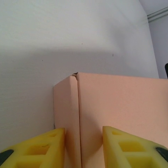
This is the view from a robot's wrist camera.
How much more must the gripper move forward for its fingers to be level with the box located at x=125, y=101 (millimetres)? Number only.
29
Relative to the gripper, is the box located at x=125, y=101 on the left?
no
